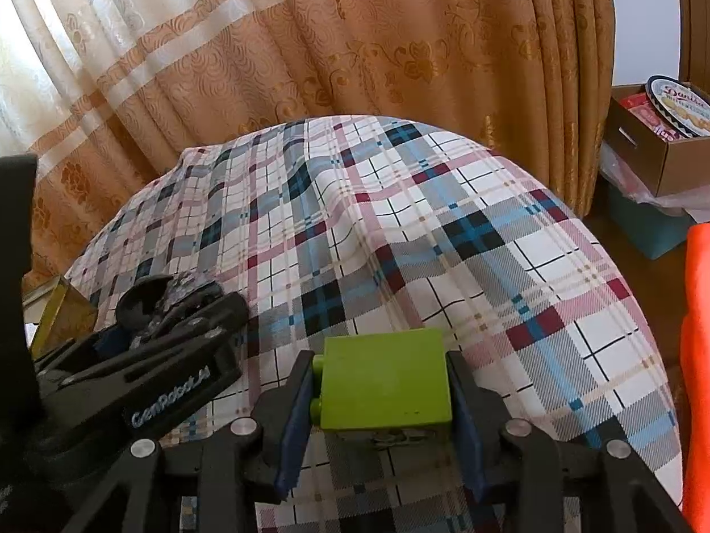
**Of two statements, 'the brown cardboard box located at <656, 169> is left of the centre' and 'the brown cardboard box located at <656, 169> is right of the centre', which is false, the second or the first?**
the first

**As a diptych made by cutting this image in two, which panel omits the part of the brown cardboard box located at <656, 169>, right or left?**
left

